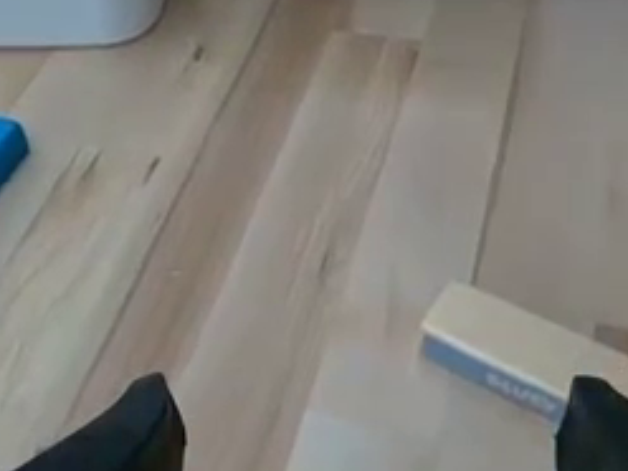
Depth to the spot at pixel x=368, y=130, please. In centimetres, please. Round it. around 35 cm
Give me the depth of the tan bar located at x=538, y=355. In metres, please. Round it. around 0.26 m
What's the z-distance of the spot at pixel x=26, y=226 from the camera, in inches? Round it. around 13 in
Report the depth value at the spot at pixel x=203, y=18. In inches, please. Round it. around 16 in
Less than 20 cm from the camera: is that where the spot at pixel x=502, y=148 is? no
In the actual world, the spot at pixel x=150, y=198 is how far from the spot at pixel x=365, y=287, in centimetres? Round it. around 10 cm
